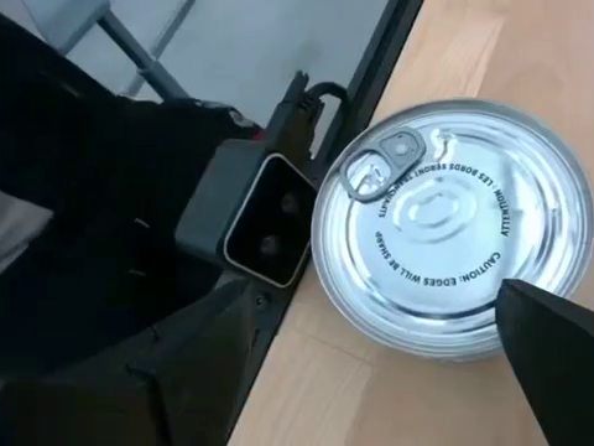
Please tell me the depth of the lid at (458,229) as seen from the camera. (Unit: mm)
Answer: 107
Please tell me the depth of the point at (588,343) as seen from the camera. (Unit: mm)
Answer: 66
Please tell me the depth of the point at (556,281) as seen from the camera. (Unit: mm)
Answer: 91
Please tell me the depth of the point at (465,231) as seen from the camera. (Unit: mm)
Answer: 106
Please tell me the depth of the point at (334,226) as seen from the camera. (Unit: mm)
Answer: 124
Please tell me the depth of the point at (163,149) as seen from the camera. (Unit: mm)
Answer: 528
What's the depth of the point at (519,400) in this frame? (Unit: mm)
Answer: 114
